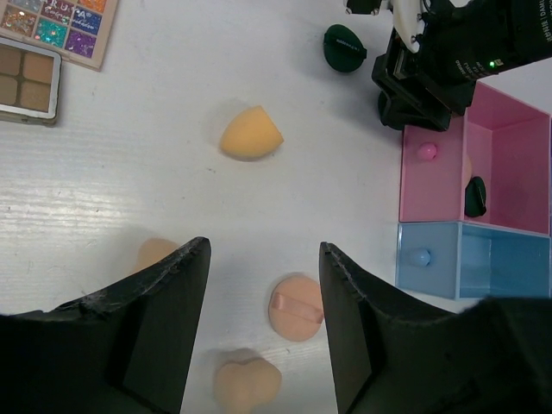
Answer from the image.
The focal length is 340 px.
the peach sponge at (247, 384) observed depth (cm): 25.9
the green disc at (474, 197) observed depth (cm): 42.1
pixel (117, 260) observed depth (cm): 25.5
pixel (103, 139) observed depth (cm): 25.7
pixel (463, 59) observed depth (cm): 25.4
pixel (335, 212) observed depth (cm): 34.6
